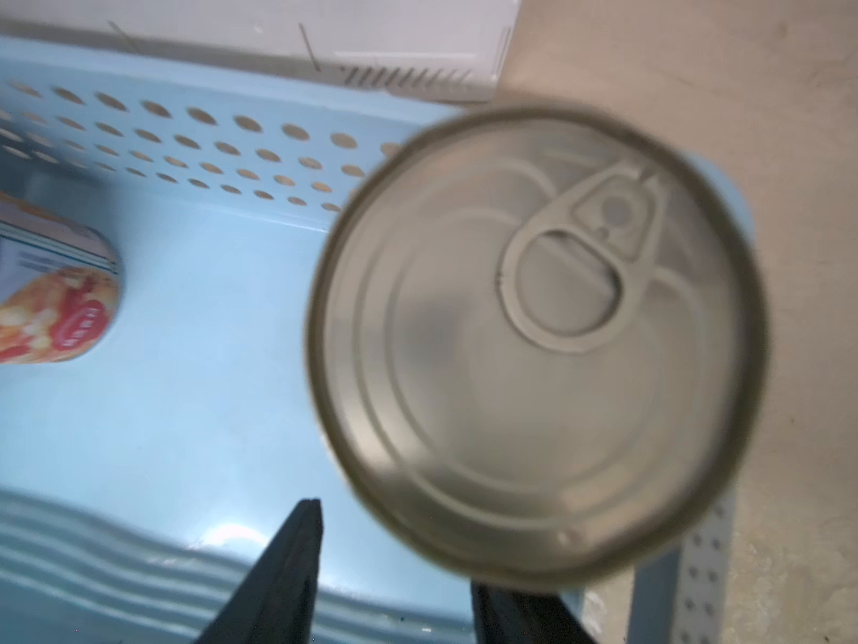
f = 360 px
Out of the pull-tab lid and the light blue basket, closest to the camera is the pull-tab lid.
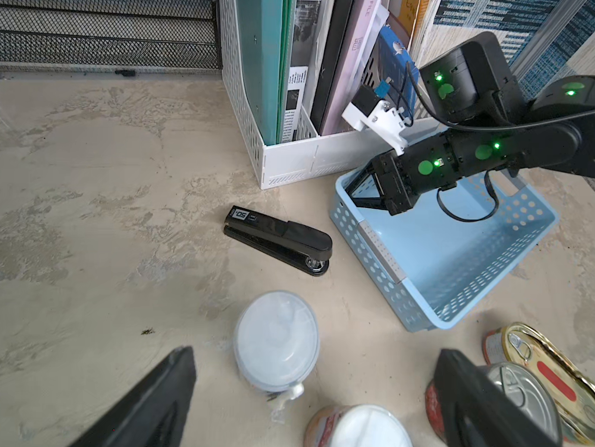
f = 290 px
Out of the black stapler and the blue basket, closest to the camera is the black stapler.
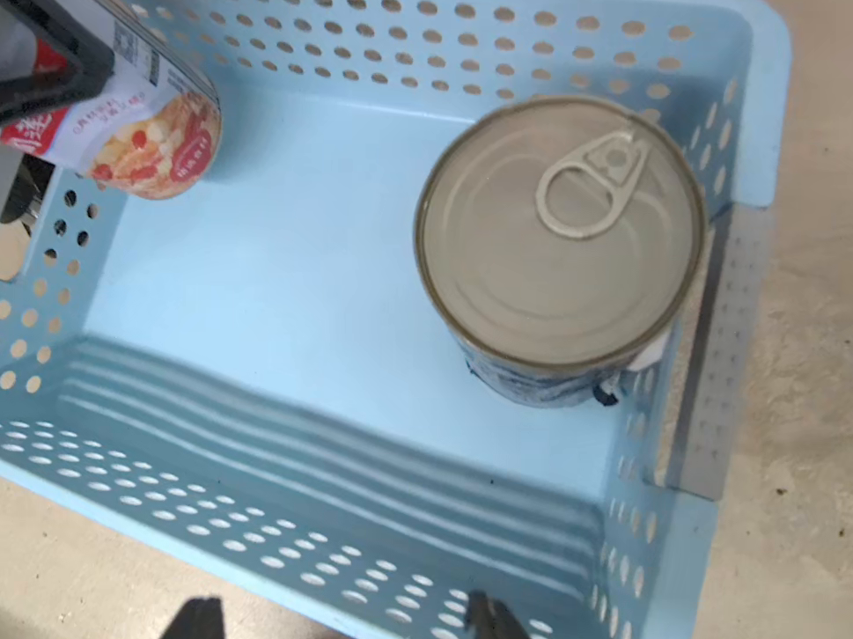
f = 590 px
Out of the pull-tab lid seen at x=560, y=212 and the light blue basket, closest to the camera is the pull-tab lid.
